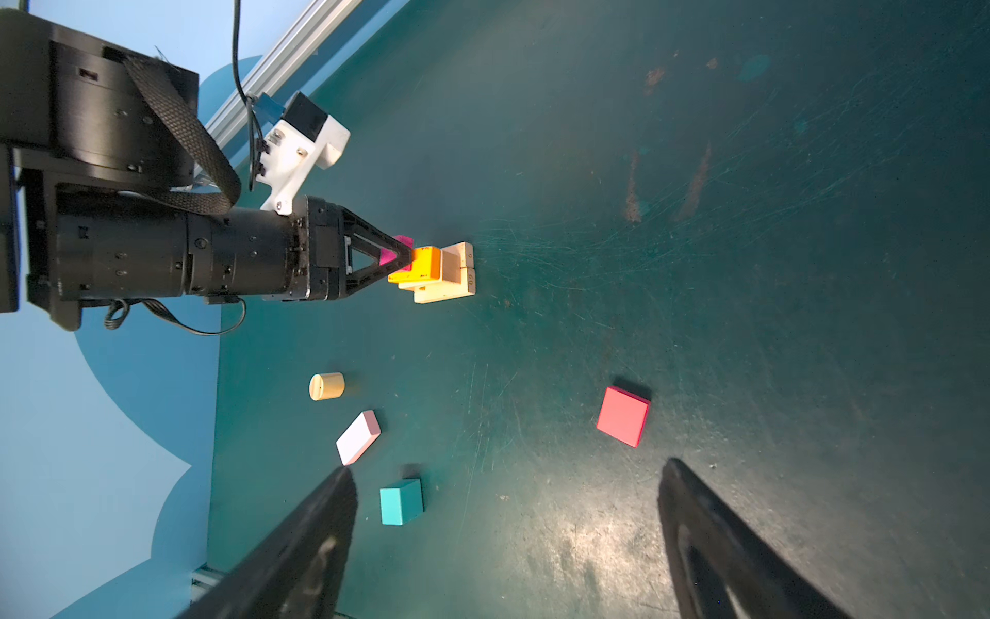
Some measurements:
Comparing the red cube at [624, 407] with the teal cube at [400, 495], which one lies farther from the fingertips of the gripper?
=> the teal cube
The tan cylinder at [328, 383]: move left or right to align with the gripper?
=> right
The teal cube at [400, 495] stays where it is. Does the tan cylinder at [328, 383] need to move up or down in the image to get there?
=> down
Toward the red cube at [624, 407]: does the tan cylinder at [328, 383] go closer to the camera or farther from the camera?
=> closer
